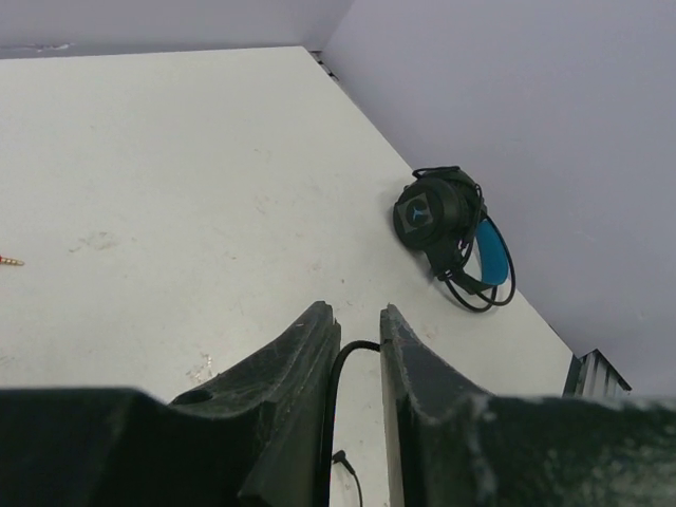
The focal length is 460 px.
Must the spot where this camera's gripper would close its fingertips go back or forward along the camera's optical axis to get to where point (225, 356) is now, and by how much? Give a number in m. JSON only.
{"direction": "forward", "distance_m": 0.257}

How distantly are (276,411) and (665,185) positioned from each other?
752mm

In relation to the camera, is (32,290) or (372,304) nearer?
(32,290)

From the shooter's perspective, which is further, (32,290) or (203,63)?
(203,63)

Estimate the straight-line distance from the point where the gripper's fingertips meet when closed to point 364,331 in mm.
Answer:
369

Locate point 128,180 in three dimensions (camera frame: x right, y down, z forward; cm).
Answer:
(-19.9, -7.0, 45.1)

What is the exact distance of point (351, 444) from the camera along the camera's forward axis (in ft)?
1.388

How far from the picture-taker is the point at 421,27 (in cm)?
74.4

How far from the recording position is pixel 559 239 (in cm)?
74.0

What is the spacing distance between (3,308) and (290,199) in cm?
30.8

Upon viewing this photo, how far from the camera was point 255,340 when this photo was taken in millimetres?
429

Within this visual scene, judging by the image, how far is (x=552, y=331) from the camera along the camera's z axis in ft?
2.453

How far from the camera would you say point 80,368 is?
1.116ft

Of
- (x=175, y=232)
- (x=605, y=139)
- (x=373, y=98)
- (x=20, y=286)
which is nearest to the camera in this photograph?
(x=20, y=286)

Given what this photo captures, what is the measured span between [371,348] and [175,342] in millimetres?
196

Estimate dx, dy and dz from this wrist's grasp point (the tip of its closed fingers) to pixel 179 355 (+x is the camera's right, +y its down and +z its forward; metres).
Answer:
(-0.136, 0.065, 0.235)

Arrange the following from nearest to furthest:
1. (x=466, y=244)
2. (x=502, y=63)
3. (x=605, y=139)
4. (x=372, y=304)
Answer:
(x=372, y=304), (x=466, y=244), (x=605, y=139), (x=502, y=63)

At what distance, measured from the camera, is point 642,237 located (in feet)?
2.187

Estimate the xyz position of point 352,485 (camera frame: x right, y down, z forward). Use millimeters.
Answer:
(13, 205, 401)

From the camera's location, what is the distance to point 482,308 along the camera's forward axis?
2.141ft

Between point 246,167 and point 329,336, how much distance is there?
1.540 feet

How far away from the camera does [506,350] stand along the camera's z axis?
640 mm

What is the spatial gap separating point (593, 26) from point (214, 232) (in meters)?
0.578

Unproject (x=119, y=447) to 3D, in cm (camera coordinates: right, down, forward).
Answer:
(-1.5, 1.4, 3.3)

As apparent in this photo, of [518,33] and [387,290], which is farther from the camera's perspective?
[518,33]

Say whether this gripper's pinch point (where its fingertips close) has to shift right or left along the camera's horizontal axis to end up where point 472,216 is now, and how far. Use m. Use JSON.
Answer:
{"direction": "right", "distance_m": 0.177}

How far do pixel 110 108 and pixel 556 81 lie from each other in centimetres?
59.5
